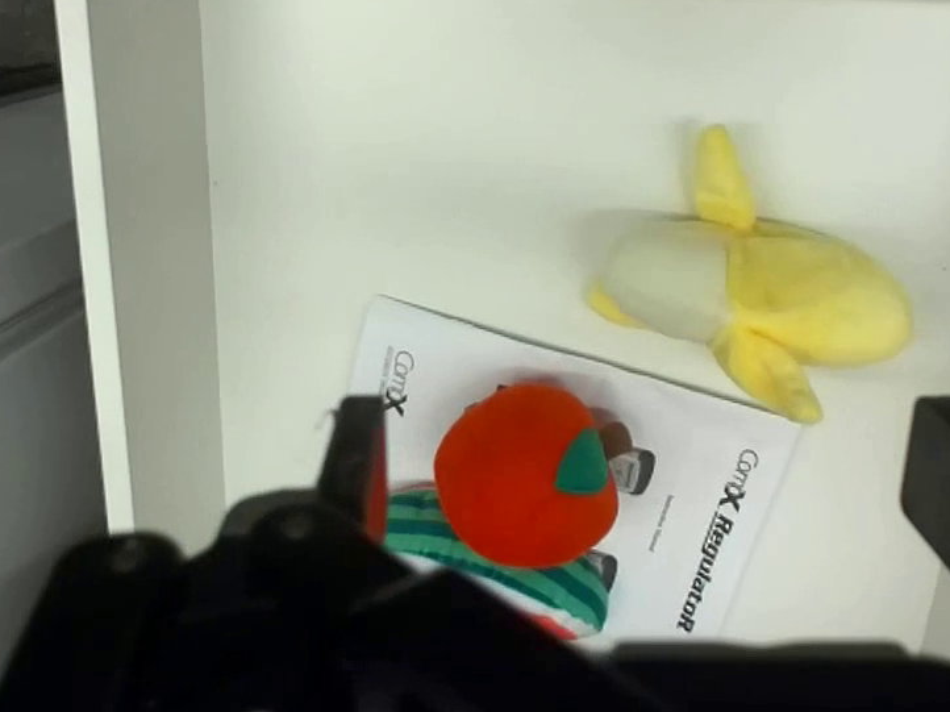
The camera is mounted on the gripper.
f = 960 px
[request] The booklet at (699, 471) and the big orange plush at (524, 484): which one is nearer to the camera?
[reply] the big orange plush
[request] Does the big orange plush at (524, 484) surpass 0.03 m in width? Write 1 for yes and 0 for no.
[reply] 1
